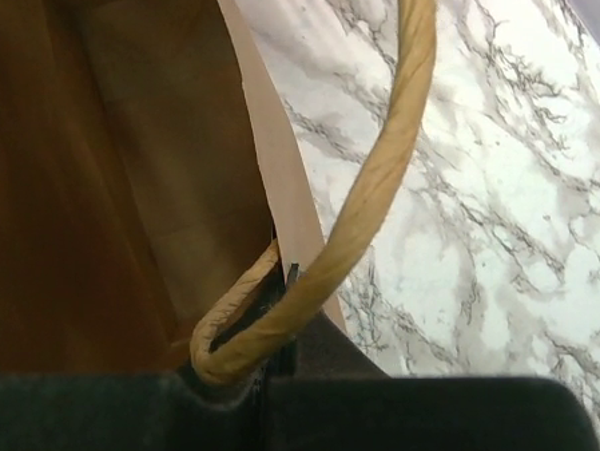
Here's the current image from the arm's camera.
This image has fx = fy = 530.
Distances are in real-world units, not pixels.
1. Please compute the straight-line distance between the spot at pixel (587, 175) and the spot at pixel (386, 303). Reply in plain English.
Straight-line distance, the spot at pixel (587, 175) to the spot at pixel (386, 303): 25 centimetres.
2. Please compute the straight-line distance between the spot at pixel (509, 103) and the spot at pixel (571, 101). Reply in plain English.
Straight-line distance, the spot at pixel (509, 103) to the spot at pixel (571, 101): 7 centimetres.
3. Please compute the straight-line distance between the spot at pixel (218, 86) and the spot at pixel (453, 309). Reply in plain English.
Straight-line distance, the spot at pixel (218, 86) to the spot at pixel (453, 309): 30 centimetres.
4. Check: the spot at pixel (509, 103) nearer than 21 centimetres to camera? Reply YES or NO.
NO
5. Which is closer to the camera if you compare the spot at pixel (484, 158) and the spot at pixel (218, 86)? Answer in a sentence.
Of the spot at pixel (218, 86) and the spot at pixel (484, 158), the one nearer the lens is the spot at pixel (218, 86).
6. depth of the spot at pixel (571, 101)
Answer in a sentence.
The spot at pixel (571, 101) appears at a camera distance of 53 centimetres.
